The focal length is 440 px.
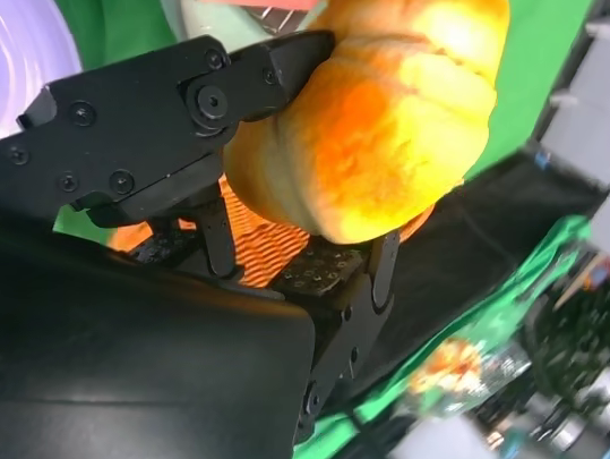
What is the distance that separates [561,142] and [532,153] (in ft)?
5.162

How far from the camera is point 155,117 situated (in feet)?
0.241

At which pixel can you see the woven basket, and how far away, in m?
(265, 249), 0.407 m

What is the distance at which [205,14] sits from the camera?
25.0cm

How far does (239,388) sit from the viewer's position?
65 mm

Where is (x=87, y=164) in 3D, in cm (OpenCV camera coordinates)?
(-3.3, -1.0, 6.7)

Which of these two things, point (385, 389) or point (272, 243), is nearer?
point (272, 243)

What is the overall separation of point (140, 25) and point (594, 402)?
4.881 metres

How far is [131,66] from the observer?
0.230ft

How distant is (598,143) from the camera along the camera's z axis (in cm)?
226.9

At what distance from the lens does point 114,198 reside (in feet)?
0.231

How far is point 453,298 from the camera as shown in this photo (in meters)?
0.903

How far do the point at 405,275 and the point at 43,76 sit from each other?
0.802m

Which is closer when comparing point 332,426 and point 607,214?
point 332,426

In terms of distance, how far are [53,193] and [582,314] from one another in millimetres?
4729

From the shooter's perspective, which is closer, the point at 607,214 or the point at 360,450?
the point at 360,450

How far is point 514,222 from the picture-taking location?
1013 mm

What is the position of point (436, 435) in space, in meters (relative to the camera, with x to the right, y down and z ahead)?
(0.530, 0.830, 1.766)
